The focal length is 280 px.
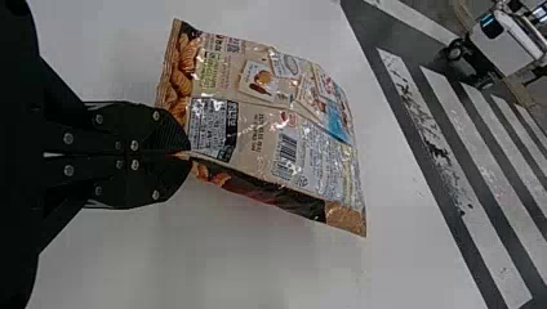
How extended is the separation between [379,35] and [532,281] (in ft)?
8.04

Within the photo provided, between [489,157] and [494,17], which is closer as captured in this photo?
[489,157]

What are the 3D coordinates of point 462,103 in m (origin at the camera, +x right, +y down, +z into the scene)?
(2.128, -0.574, 3.205)

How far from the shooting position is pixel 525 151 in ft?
11.86

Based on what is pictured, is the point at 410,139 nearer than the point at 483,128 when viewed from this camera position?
Yes

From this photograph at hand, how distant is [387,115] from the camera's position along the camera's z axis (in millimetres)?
501

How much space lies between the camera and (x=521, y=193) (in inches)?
110.55

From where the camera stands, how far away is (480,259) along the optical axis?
1.84 metres

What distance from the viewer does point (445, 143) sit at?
242.5 cm

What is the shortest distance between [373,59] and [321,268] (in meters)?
2.54

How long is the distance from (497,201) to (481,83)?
230.5 cm

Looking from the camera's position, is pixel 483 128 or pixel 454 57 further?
pixel 454 57

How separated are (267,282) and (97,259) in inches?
5.13

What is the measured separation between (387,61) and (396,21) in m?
1.16

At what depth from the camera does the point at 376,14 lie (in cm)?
313.6

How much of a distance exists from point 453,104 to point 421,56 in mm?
692

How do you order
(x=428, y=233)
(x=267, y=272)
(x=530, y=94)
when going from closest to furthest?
(x=267, y=272), (x=428, y=233), (x=530, y=94)

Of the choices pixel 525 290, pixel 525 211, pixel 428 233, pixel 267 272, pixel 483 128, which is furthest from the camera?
pixel 483 128

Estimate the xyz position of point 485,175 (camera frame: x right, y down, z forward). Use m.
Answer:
(1.911, 0.207, 2.554)

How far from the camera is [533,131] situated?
4349 millimetres

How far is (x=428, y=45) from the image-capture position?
3.64m

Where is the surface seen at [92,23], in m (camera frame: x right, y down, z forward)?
(-0.196, -0.137, 0.293)

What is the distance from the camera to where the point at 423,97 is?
2680mm
